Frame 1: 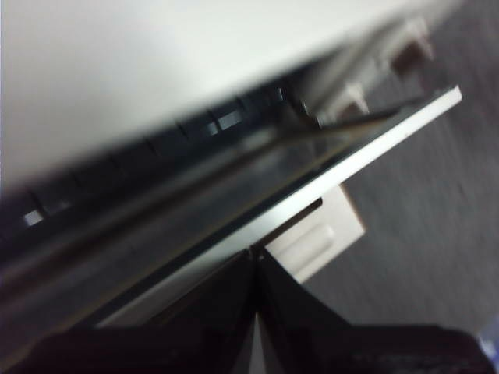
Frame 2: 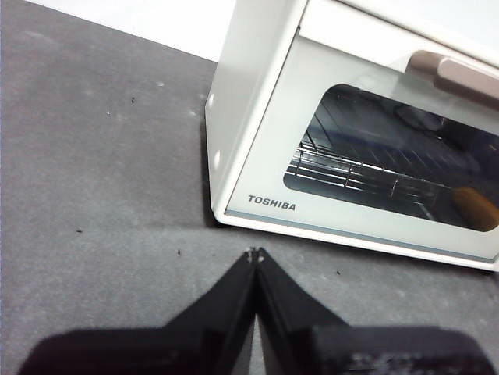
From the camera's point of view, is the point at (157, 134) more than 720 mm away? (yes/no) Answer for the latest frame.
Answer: no
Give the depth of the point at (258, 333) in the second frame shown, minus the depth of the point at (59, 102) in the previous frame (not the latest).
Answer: 131 mm
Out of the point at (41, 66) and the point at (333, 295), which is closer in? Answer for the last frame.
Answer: the point at (333, 295)
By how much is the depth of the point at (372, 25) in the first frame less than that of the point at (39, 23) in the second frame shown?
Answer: 394 mm
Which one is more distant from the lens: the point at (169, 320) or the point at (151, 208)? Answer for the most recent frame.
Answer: the point at (151, 208)
